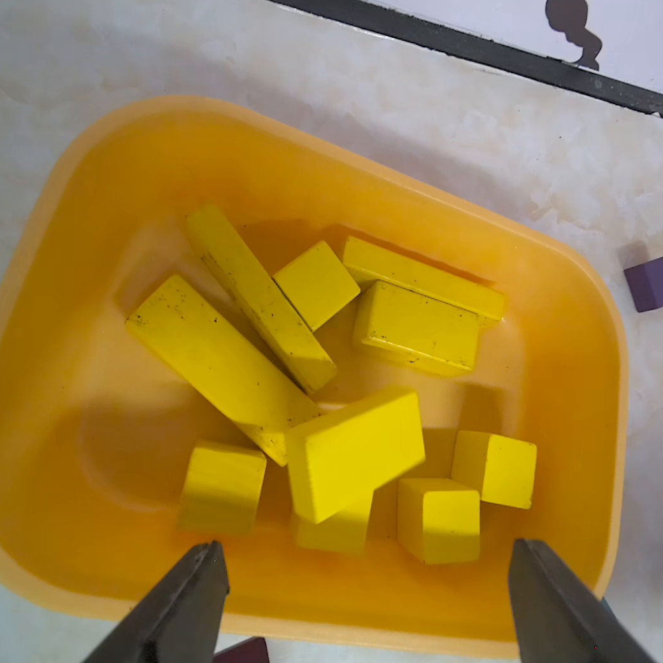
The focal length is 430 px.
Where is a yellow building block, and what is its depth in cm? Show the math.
Position in the image: (353, 456)
Edges: (290, 481), (421, 426)
Apparent size = √((421 − 290)² + (481 − 426)²) = 142 px
True size ≈ 5.9 cm
Depth = focal length × true size ÷ apparent size = 430 × 5.9 ÷ 142 = 17.9 cm
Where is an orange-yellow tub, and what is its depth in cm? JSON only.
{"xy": [25, 372], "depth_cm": 13.8}
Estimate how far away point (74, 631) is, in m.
0.17
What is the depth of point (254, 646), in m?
0.19
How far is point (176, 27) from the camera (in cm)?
22.6
